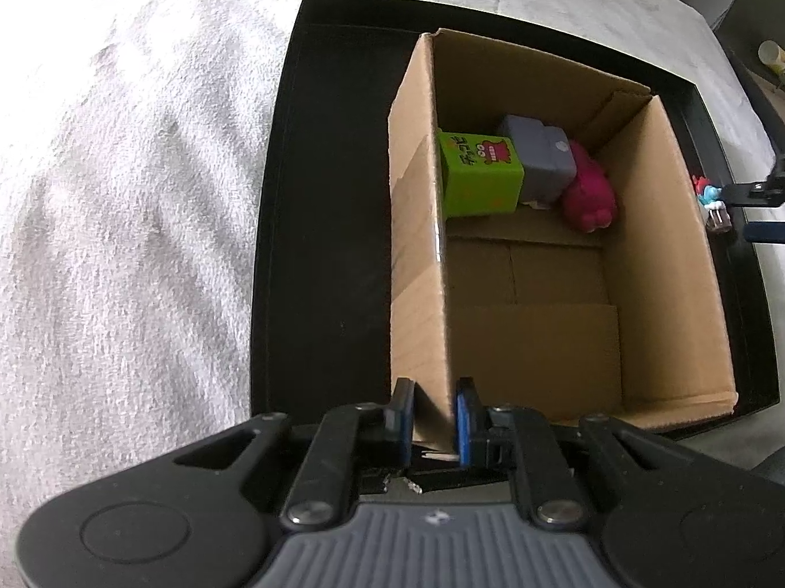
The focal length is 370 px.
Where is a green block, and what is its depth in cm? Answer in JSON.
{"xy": [481, 168], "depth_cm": 18.9}
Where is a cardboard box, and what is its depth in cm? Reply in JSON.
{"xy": [563, 323], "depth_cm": 22.7}
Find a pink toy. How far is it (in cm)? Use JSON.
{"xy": [589, 202], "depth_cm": 22.0}
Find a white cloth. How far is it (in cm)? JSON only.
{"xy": [182, 18], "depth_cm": 25.1}
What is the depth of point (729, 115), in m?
0.368
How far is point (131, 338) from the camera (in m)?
0.172
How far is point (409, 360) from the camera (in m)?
0.155
